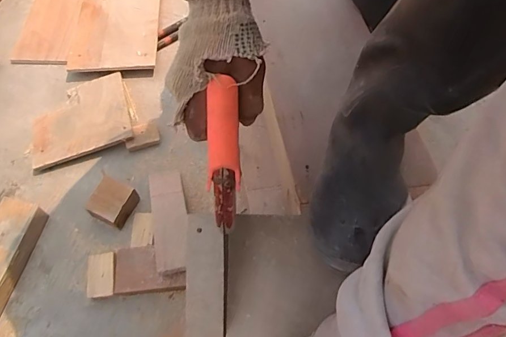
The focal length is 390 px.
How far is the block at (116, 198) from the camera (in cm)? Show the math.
Endpoints: (125, 183), (101, 220)
Real size ≈ 8.0 cm
Size in the image = √((125 − 101)² + (220 − 183)²) = 44 px
Distance from the camera = focal length × real size / size in the image = 390 × 8.0 / 44 = 70.9 cm
